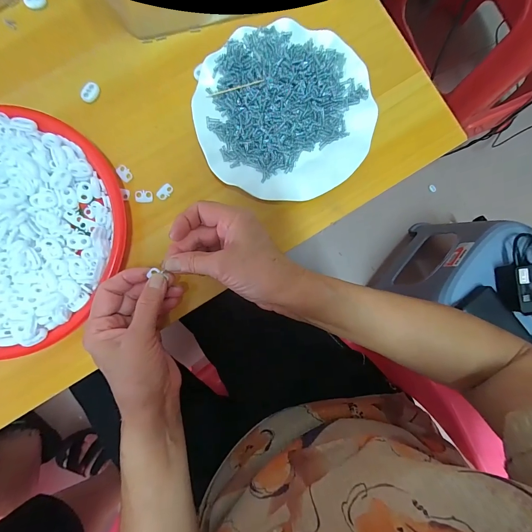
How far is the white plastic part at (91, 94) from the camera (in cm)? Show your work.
Opposite edges: (90, 81), (90, 103)
Actual size ≈ 2.3 cm
Size in the image = 103 − 81 = 22 px
Focal length ≈ 290 px
Depth = focal length × actual size ÷ size in the image = 290 × 2.3 ÷ 22 = 30.3 cm
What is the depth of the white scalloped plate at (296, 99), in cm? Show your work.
Opposite edges: (191, 109), (377, 109)
Actual size ≈ 19.3 cm
Size in the image = 377 − 191 = 186 px
Depth = focal length × actual size ÷ size in the image = 290 × 19.3 ÷ 186 = 30.1 cm
